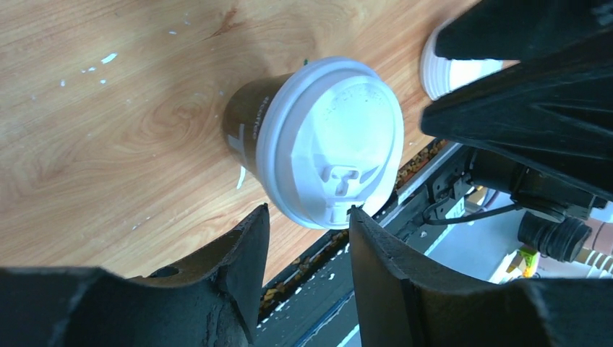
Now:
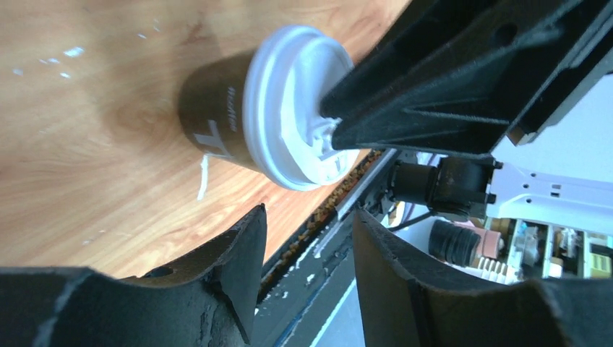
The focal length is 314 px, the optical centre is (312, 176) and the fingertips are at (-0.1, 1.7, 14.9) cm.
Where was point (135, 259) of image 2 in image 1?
[178, 242]
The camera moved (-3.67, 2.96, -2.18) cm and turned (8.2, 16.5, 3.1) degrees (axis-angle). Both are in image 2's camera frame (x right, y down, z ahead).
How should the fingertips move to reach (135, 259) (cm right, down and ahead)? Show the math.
Same point in image 1: (178, 242)
Lens distortion: small
Without the rotation = (178, 242) rotated by (-8.2, -16.5, -3.1) degrees = (48, 322)
Shift in x = 48 - 135 = -87 px
Pixels from centre = 48 - 312 = -264 px
Depth = (focal length * move right - pixels from centre * move ahead) / shift = (314 * (-3.67) - (-264) * (-2.18)) / (-87) = (-1152.38 - 575.52) / (-87) = -1727.9 / (-87) = 19.9 cm
Right of the camera = (x - centre x) * depth / focal length = (135 - 312) * 19.9 / 314 = -11.2 cm
Down from the camera = (y - centre y) * depth / focal length = (259 - 176) * 19.9 / 314 = 5.3 cm
Offset = (right, down, depth) - fingertips = (-11.2, 5.3, 19.9) - (-0.1, 1.7, 14.9) = (-11.1, 3.6, 5.0) cm
If I closed now, would that point be between the fingertips? no
